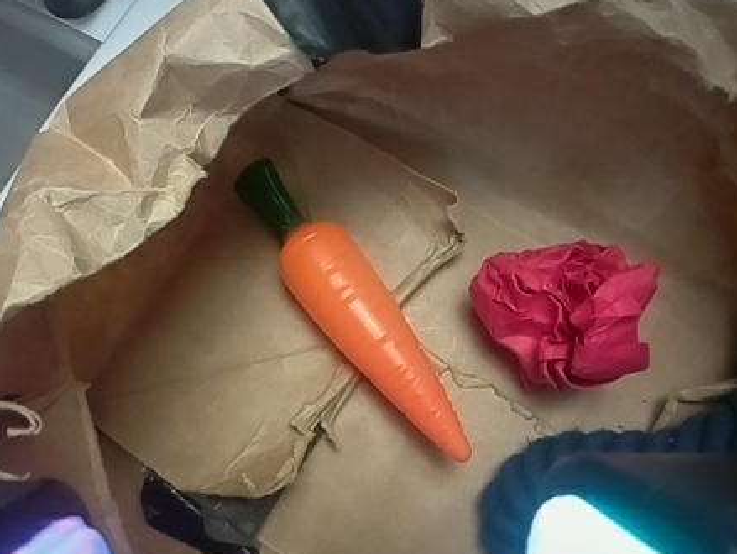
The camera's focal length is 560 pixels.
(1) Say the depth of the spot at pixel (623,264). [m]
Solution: 0.189 metres.
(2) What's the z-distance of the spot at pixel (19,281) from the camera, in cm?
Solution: 9.4 centimetres.
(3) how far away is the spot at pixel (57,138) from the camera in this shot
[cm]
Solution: 12.9 centimetres.
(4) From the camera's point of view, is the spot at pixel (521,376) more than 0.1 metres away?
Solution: Yes.
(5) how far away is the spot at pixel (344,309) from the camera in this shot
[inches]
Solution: 7.5 inches.
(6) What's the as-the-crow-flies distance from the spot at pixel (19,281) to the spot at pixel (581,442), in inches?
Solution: 7.1 inches.
